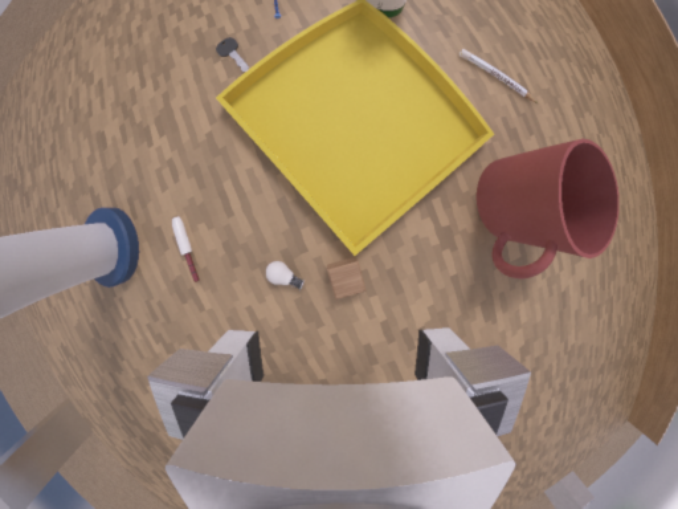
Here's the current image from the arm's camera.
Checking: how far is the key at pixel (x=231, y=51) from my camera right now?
209mm

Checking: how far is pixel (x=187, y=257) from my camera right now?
236mm

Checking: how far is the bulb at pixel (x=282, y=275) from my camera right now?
231mm

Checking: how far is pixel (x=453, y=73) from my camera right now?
222mm

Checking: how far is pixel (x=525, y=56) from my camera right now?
217mm

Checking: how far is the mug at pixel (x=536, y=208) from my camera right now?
157mm

